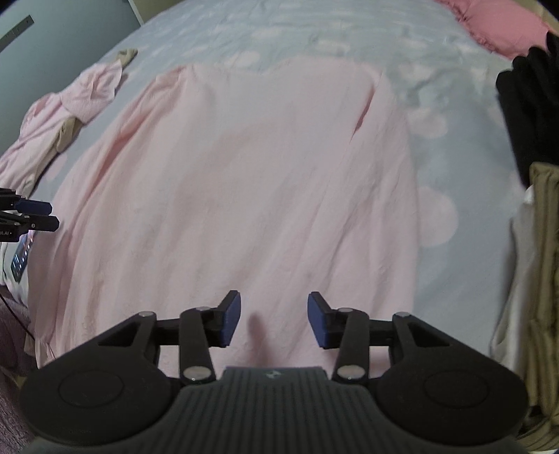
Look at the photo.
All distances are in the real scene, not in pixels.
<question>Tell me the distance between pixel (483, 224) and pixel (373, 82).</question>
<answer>About 231mm, straight-line.</answer>
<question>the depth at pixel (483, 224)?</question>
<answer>I'd estimate 209mm.</answer>
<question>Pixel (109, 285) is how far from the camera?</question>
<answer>248mm, roughly.</answer>
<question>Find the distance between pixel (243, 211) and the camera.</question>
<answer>Its depth is about 262mm.</answer>
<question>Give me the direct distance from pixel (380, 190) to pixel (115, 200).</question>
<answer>That's roughly 315mm.</answer>
